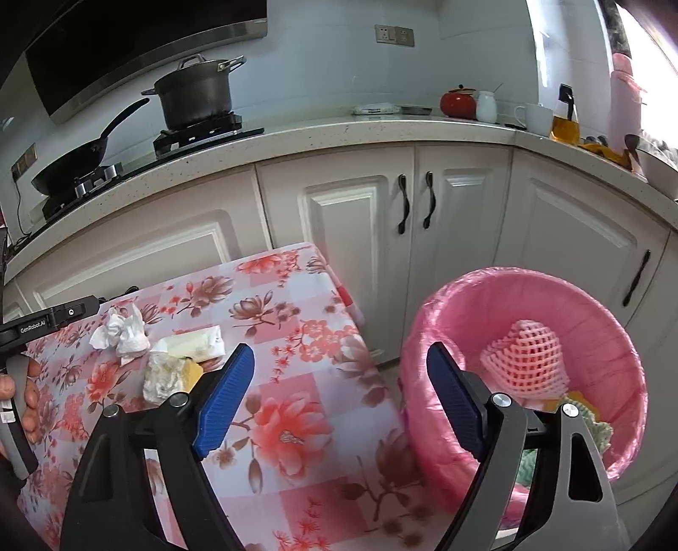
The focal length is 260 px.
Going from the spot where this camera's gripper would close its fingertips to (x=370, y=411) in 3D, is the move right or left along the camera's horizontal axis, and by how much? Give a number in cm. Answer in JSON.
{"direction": "right", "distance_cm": 2.5}

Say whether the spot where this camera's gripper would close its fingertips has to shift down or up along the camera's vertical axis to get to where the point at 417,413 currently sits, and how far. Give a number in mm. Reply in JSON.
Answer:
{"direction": "down", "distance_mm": 48}

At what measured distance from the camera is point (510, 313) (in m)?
0.26

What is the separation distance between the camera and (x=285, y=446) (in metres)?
0.19

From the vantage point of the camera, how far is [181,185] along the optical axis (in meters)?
0.35

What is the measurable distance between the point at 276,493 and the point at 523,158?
756 mm

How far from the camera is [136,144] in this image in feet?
2.16

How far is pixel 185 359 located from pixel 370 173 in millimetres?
418

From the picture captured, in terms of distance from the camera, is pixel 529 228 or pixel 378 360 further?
pixel 378 360

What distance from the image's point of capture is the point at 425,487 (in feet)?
0.49

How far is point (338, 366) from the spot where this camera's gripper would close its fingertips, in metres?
0.14

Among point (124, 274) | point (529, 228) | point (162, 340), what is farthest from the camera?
point (529, 228)

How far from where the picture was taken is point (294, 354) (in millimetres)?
272

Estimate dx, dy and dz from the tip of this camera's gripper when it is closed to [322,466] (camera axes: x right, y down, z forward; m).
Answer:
(-0.016, 0.116, 0.045)

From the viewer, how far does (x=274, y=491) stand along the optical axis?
0.16m

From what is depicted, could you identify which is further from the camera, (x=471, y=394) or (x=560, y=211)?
(x=560, y=211)

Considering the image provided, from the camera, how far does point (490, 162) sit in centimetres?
50.4

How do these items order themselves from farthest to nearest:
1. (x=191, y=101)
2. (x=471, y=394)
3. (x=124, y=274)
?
1. (x=191, y=101)
2. (x=124, y=274)
3. (x=471, y=394)

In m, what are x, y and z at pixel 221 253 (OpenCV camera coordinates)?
(-0.222, -0.051, 0.452)

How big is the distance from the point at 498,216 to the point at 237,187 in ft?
2.10

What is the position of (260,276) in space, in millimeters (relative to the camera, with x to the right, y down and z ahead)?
(-124, -5, 394)

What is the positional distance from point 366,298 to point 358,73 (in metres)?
0.85

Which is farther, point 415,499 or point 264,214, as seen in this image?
point 264,214

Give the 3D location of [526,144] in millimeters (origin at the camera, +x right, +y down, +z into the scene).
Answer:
(429, -313, 429)

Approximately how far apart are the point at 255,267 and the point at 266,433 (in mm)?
280

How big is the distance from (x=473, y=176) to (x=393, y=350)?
56.2 cm

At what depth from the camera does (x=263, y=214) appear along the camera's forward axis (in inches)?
17.29
